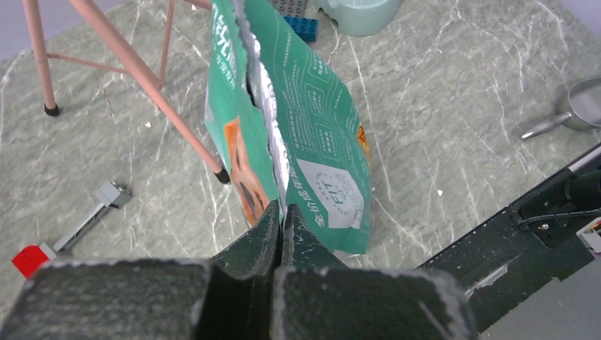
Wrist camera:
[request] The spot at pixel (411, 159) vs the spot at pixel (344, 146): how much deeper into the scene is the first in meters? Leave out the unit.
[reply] 0.241
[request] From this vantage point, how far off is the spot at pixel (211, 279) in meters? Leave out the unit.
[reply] 0.036
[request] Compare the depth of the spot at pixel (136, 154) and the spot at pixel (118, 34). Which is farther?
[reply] spot at pixel (136, 154)
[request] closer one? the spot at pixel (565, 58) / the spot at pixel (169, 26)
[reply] spot at pixel (169, 26)
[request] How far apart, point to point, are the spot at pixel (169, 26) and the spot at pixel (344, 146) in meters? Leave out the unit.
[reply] 0.369
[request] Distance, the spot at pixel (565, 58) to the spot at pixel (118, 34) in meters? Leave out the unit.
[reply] 0.714
